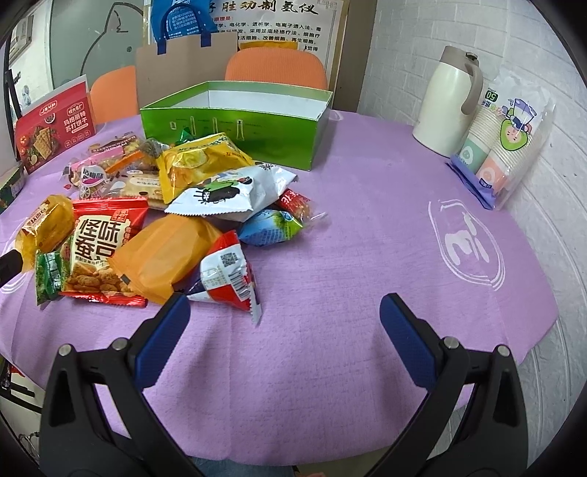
farther item, the spot at x=164, y=230 vs the spot at x=349, y=104: The spot at x=349, y=104.
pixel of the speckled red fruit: Not in view.
range to the green box at x=235, y=121: 25.0 centimeters.
